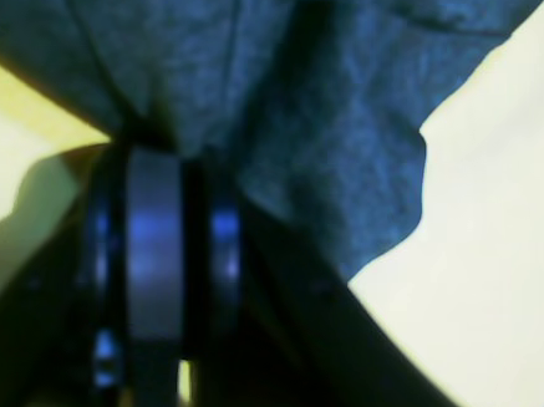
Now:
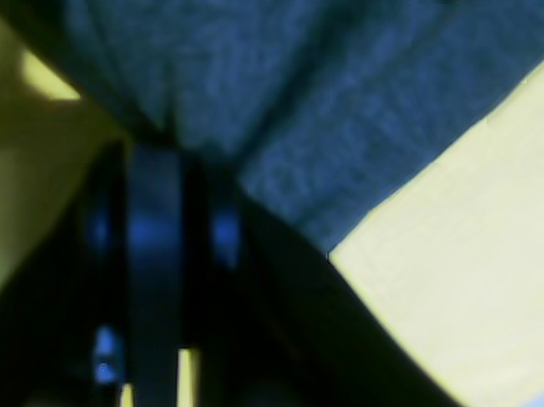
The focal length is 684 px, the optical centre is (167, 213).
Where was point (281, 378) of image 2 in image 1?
on the gripper
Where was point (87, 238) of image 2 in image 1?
on the gripper
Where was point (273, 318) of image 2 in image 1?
on the gripper
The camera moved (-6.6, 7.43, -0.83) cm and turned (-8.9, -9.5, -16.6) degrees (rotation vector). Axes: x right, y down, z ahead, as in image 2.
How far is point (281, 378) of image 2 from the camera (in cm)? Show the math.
In image 1: it moves with the camera, so can't triangulate
Depth by eye ≈ 7.7 cm
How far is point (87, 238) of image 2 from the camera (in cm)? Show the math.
In image 1: it moves with the camera, so can't triangulate
Depth by eye ≈ 9.0 cm
